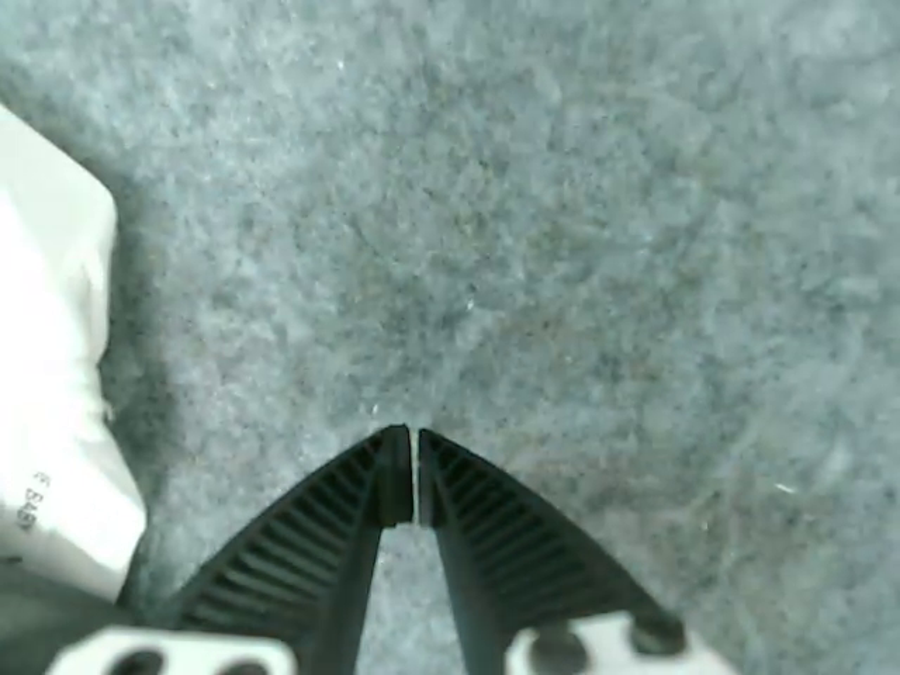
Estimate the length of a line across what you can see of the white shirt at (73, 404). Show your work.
Actual span ≈ 8.5 cm
Edges: (73, 161), (73, 584)
Apparent span = 584 - 161 = 423 px
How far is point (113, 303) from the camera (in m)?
0.13
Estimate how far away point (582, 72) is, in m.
0.12
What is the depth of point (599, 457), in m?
0.13
